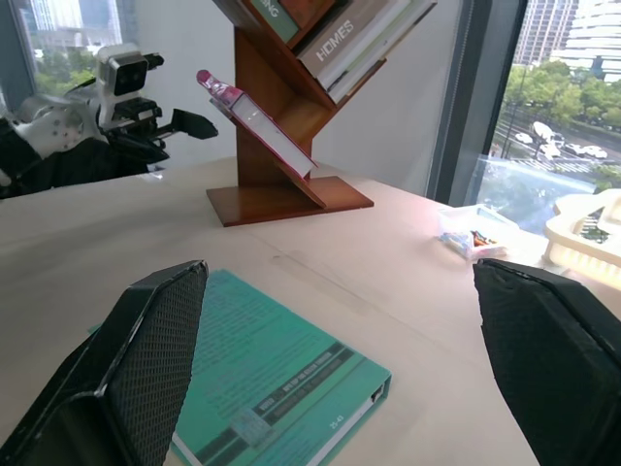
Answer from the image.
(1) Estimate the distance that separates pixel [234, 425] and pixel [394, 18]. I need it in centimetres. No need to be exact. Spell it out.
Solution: Sixty-two centimetres.
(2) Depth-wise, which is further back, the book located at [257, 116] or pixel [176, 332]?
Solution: The book located at [257, 116].
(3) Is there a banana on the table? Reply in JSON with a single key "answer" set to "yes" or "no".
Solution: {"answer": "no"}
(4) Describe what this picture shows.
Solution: A green book lies on a pale table between two dark gripper fingers, with a tilted wooden bookshelf holding more books, another robot arm and windows behind it.
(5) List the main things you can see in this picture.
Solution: Books, wooden bookshelf, table, robot arm, clear container, basket, windows
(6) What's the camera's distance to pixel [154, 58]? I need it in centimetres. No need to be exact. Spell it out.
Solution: Fifty-one centimetres.
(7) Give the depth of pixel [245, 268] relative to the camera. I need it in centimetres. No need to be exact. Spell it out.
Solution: Fifty-one centimetres.
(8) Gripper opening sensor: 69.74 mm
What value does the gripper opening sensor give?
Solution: 69.74 mm
